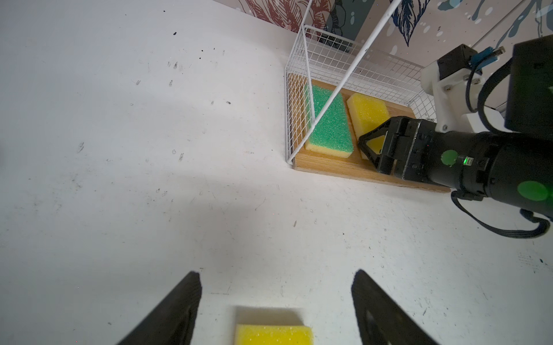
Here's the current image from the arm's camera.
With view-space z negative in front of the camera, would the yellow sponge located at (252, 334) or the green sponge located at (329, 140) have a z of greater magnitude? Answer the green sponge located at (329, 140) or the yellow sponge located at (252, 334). the green sponge
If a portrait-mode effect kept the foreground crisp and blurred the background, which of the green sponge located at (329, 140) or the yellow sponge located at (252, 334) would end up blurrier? the green sponge
